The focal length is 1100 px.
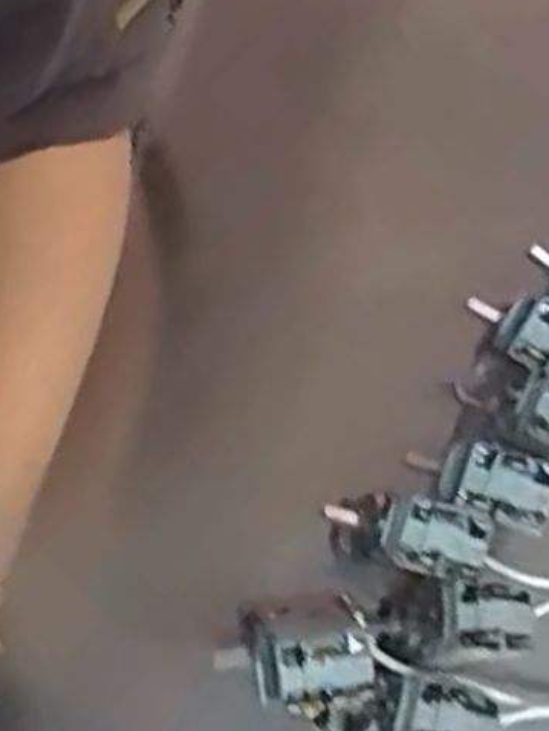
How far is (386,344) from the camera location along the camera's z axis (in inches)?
18.20

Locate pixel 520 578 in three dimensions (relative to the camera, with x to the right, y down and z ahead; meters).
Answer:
(0.082, 0.071, 0.366)

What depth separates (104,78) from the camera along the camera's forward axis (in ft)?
1.372

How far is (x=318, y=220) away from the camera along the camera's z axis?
48.7 cm

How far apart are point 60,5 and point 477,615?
0.223 metres

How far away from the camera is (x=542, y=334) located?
38.7 cm

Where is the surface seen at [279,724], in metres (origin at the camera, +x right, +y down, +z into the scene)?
(0.002, 0.131, 0.391)

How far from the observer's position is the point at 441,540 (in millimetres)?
356

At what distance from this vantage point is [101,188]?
0.418 meters

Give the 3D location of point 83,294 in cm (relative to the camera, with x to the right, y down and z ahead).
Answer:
(-7.0, -2.5, 40.6)

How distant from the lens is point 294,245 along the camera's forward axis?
492 millimetres

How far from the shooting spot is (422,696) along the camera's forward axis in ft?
1.090

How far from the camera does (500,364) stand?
434 mm
